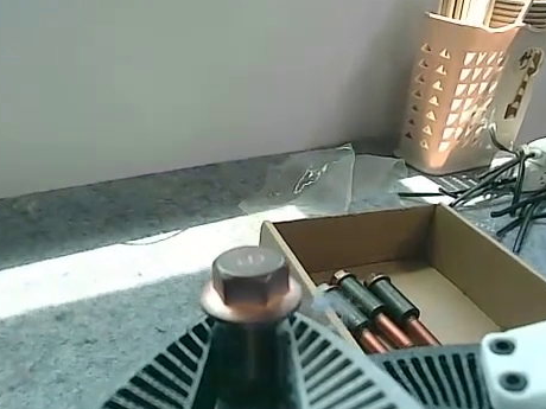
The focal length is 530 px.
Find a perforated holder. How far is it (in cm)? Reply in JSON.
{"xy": [475, 58], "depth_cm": 56.8}
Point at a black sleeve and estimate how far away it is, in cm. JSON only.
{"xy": [246, 401], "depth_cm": 11.6}
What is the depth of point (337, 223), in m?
0.393
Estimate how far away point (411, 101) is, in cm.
63.6
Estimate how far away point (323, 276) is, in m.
0.406
